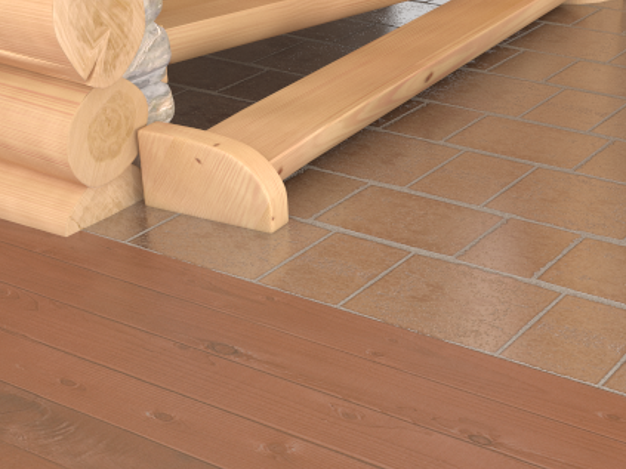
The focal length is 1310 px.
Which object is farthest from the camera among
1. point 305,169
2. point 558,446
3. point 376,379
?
point 305,169

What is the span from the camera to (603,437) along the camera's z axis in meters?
3.09

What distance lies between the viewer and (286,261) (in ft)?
13.2

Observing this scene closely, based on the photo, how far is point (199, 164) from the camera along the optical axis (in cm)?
426

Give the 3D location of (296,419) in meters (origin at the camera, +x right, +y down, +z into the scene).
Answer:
(-0.04, 0.45, 3.23)

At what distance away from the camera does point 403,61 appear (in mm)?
5146

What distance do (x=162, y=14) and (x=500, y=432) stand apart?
236 centimetres

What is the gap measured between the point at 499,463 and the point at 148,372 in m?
0.99

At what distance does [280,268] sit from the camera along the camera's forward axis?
3986mm

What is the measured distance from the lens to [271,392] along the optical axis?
11.0 ft

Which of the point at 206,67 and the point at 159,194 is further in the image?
the point at 206,67

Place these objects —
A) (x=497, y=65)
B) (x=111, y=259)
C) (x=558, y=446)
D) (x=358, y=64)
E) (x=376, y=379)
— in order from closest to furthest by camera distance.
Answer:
(x=558, y=446) → (x=376, y=379) → (x=111, y=259) → (x=358, y=64) → (x=497, y=65)

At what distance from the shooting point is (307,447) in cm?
312

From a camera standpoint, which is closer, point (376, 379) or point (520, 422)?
point (520, 422)

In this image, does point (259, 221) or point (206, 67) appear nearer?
point (259, 221)

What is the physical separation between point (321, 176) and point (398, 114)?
26.9 inches

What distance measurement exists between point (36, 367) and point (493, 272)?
1333mm

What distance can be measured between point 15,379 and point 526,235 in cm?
162

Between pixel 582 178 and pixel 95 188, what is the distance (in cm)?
165

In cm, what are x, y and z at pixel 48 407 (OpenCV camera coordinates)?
(-65, 43, 335)

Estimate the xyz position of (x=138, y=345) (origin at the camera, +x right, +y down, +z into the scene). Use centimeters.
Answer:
(-47, 30, 361)

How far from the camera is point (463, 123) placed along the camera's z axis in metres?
5.05

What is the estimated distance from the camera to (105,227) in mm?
4312
